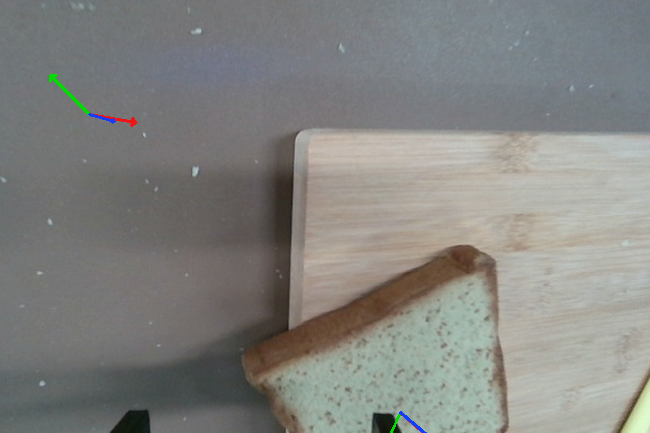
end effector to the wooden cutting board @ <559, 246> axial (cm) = 6
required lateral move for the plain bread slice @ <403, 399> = right
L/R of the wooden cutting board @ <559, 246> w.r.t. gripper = right
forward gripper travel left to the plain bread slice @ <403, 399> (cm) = 4
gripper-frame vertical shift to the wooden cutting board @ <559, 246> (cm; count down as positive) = -6
